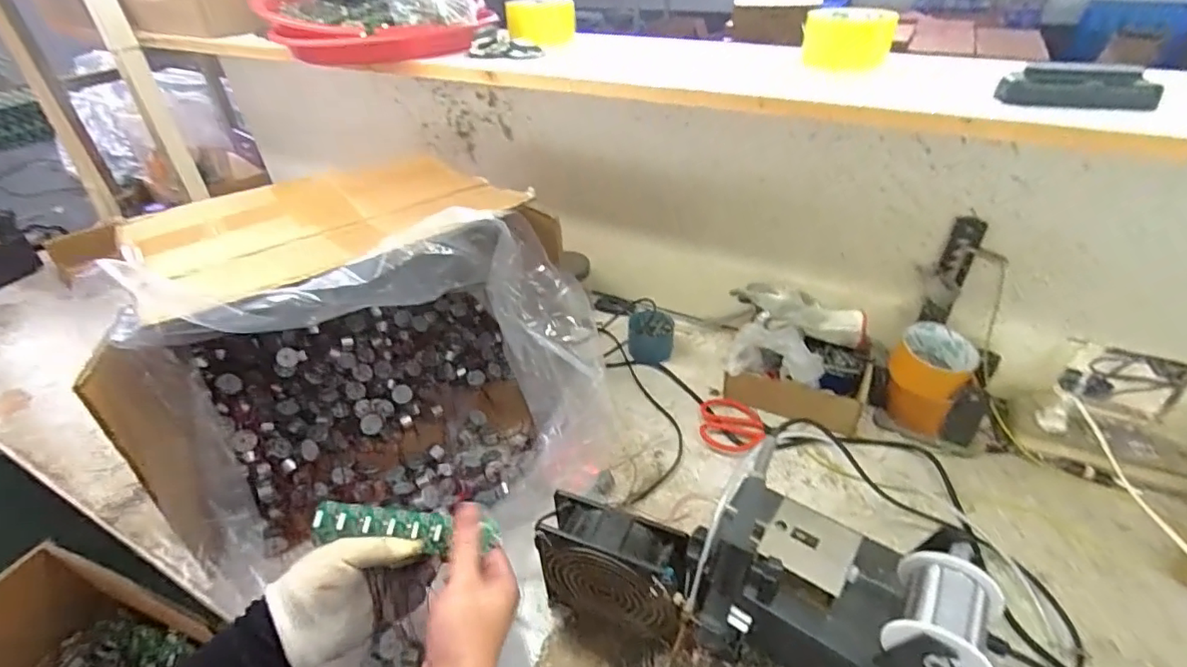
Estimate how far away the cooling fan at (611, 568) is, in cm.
47.2
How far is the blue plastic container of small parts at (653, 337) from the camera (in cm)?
80.0
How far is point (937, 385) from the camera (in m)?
0.63
